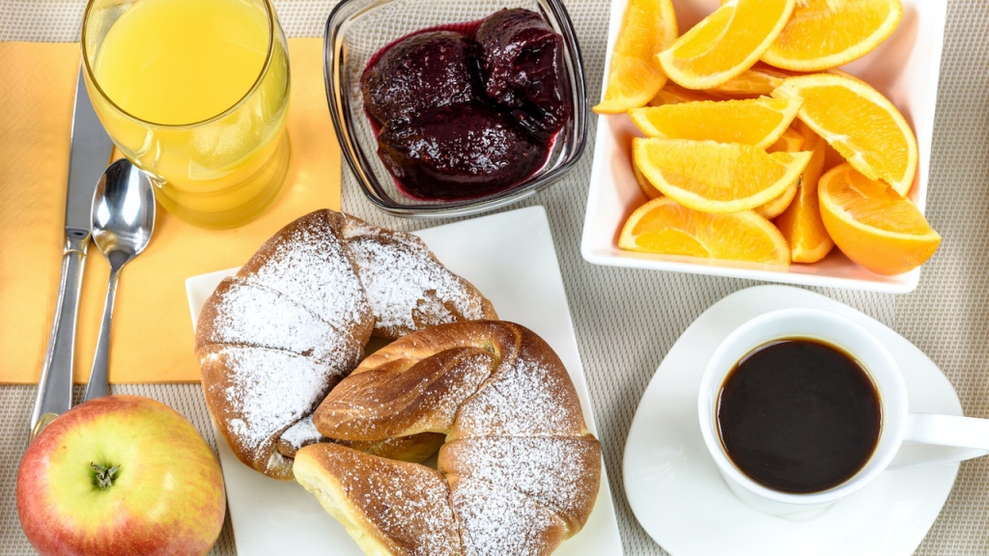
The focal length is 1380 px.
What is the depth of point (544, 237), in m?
0.613
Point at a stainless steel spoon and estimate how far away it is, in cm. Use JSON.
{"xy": [118, 243], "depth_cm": 60.9}
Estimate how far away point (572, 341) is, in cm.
60.4
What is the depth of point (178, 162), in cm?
56.5
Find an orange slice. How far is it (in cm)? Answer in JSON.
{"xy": [715, 173], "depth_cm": 54.4}
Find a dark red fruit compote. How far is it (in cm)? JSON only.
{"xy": [467, 104], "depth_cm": 58.1}
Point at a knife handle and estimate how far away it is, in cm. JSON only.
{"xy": [60, 338], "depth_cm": 60.1}
